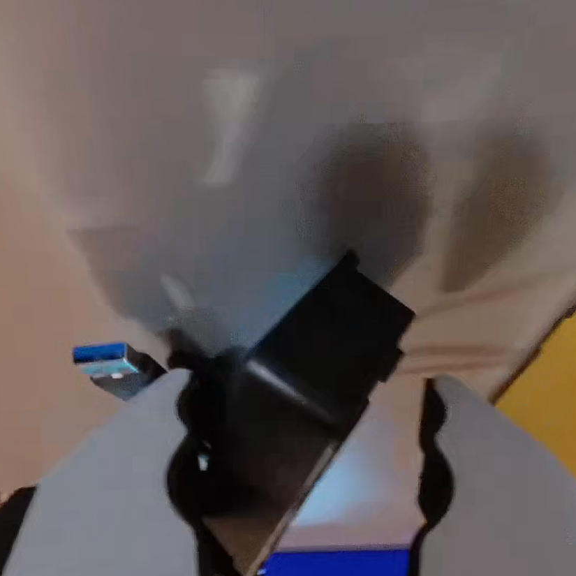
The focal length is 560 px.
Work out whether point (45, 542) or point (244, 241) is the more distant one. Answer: Point (244, 241)
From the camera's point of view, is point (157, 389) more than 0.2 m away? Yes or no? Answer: No
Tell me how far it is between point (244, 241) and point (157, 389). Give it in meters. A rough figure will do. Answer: 0.04 m
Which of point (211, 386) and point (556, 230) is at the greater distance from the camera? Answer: Point (211, 386)
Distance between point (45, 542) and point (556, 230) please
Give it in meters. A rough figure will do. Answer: 0.11 m
